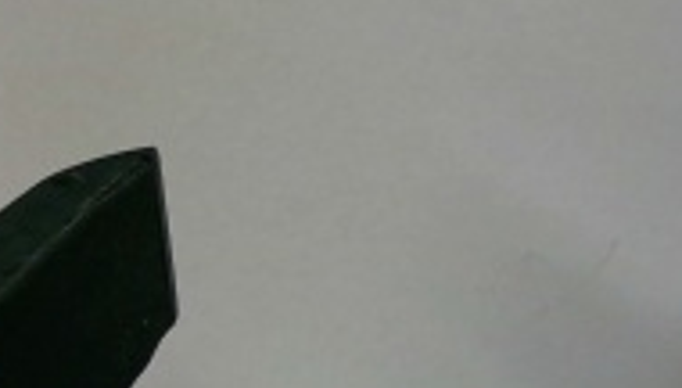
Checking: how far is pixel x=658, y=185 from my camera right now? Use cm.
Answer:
Depth: 15.8 cm.
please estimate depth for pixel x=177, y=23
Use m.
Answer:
Around 0.248 m.
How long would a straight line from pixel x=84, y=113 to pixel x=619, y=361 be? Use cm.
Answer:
It's about 16.5 cm.
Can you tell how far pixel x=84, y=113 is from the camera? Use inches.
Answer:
The camera is 9.3 in from pixel x=84, y=113.
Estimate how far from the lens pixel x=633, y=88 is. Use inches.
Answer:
Close to 6.8 in.
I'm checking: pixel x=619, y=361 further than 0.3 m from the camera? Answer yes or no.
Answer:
No
